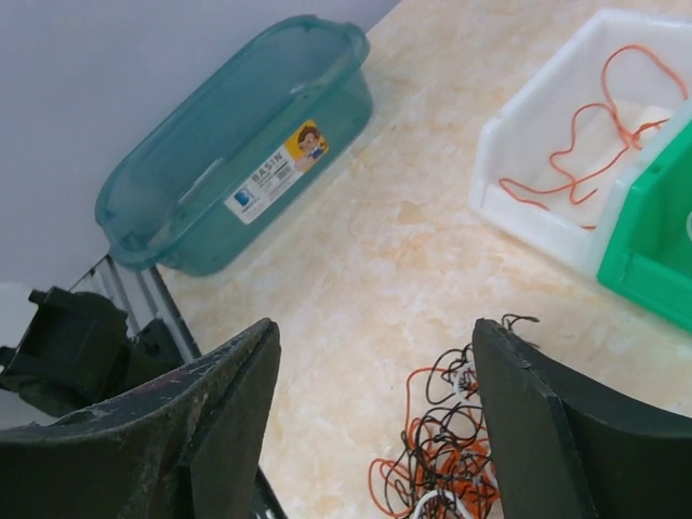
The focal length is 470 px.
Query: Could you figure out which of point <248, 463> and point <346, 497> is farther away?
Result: point <346, 497>
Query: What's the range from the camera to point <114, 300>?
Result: approximately 628 mm
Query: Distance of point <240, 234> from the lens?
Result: approximately 523 mm
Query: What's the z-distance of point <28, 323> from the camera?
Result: approximately 365 mm
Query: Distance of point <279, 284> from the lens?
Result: approximately 483 mm
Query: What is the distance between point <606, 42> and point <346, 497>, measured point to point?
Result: approximately 393 mm
